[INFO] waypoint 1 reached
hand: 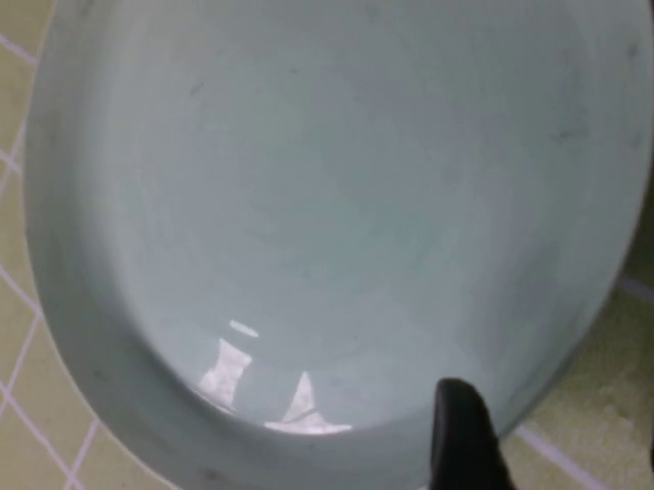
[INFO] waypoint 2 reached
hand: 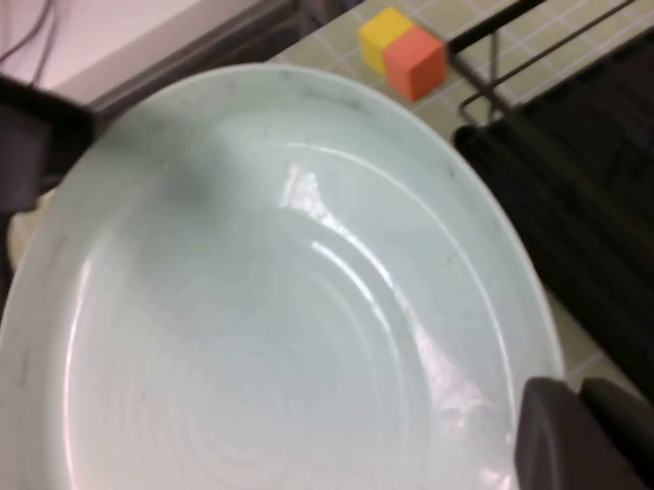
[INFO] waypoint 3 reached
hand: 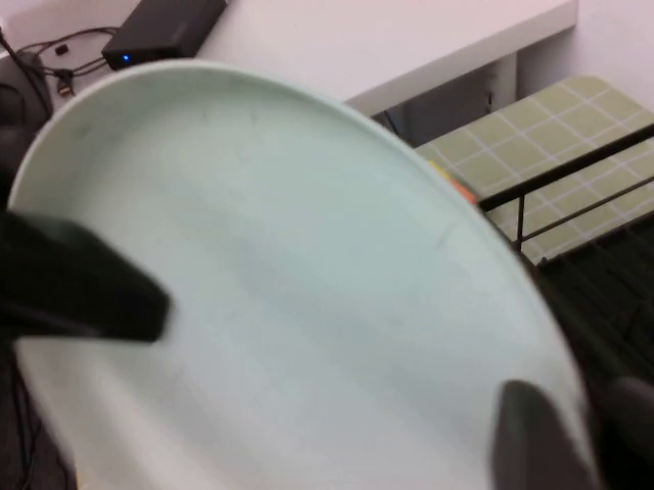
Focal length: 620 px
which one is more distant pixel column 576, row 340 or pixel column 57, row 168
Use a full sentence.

Depth comparison of pixel column 576, row 340 and pixel column 57, row 168: the farther is pixel column 576, row 340.

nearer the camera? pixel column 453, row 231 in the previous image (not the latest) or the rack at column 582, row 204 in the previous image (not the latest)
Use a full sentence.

Out of pixel column 453, row 231 in the previous image (not the latest) and the rack at column 582, row 204 in the previous image (not the latest), closest to the camera is pixel column 453, row 231 in the previous image (not the latest).

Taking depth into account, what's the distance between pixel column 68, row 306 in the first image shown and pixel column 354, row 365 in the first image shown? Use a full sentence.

The distance separating pixel column 68, row 306 in the first image shown and pixel column 354, row 365 in the first image shown is roughly 106 mm.

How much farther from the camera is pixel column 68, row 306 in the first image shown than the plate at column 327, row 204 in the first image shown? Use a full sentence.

Pixel column 68, row 306 in the first image shown sits deeper in the scene than the plate at column 327, row 204 in the first image shown, by 45 mm.

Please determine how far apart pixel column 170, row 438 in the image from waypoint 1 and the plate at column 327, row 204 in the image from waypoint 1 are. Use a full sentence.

The segment joining pixel column 170, row 438 in the image from waypoint 1 and the plate at column 327, row 204 in the image from waypoint 1 has a length of 86 mm.

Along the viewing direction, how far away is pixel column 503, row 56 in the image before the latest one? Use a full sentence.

The distance from the camera to pixel column 503, row 56 in the image before the latest one is 504 mm.

